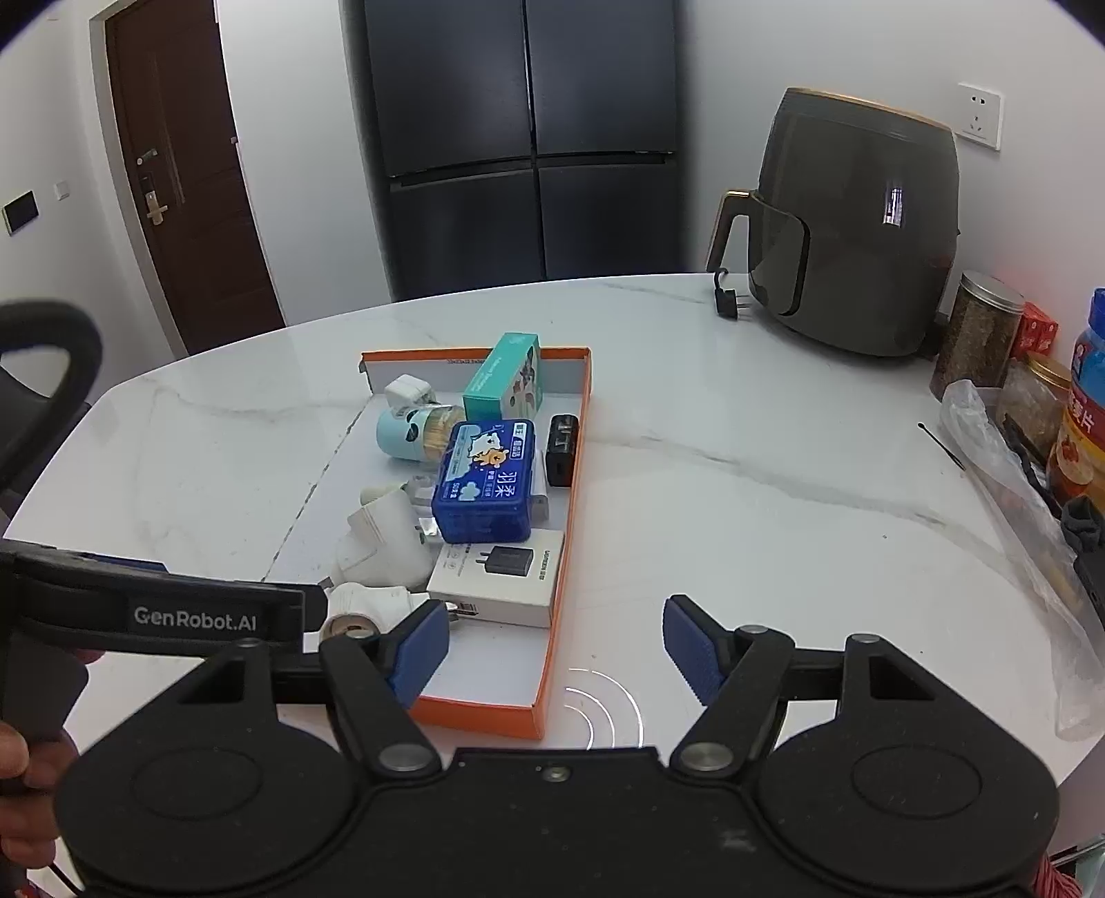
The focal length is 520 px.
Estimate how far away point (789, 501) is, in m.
0.371
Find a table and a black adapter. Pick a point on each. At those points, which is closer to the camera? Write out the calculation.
Table: at (760, 450), depth ~ 41.6 cm
Black adapter: at (561, 450), depth ~ 37.3 cm
Compare the depths: 37.3 < 41.6
Answer: black adapter
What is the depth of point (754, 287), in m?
0.585
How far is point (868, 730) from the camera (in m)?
0.055
